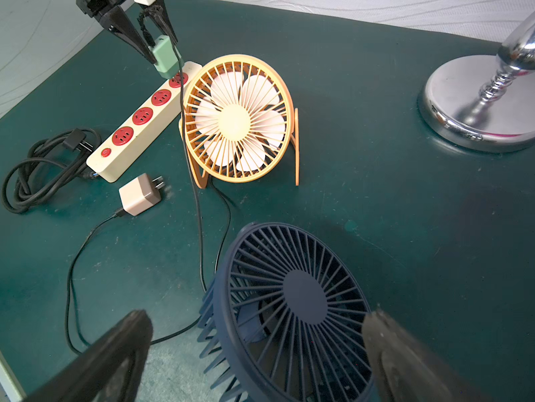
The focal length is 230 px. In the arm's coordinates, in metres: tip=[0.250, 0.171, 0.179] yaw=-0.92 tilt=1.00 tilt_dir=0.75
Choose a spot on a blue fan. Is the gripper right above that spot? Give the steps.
Blue fan: pixel (292, 306)
Where the gripper would land: (265, 330)
Gap right in the image ≈ 0.019 m
Gap up in the image ≈ 0.015 m
Image right, in the arm's axes = (cos(yaw), sin(yaw)) = (cos(-0.92), sin(-0.92)) = (0.606, -0.796)
Image up, in the arm's axes = (-sin(yaw), cos(yaw)) = (0.796, 0.606)
Move = gap right × image right + gap up × image up = 0.019 × (0.606, -0.796) + 0.015 × (0.796, 0.606) = (0.023, -0.006) m
Target = tip + move = (0.250, 0.171) + (0.023, -0.006) = (0.273, 0.165) m
Length of the move = √(0.023² + (-0.006)²) = 0.024 m
Lined up (within 0.02 m)? 0.024 ≥ 0.02, so no
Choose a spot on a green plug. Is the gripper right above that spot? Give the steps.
Green plug: pixel (166, 57)
Where the gripper would land: (265, 330)
Gap right in the image ≈ -0.151 m
Gap up in the image ≈ 0.353 m
Image right, in the arm's axes = (cos(yaw), sin(yaw)) = (cos(-0.92), sin(-0.92)) = (0.606, -0.796)
Image up, in the arm's axes = (-sin(yaw), cos(yaw)) = (0.796, 0.606)
Move = gap right × image right + gap up × image up = -0.151 × (0.606, -0.796) + 0.353 × (0.796, 0.606) = (0.189, 0.334) m
Target = tip + move = (0.250, 0.171) + (0.189, 0.334) = (0.439, 0.505) m
Length of the move = √(0.189² + 0.334²) = 0.384 m
Lined up (within 0.02 m)? 0.384 ≥ 0.02, so no
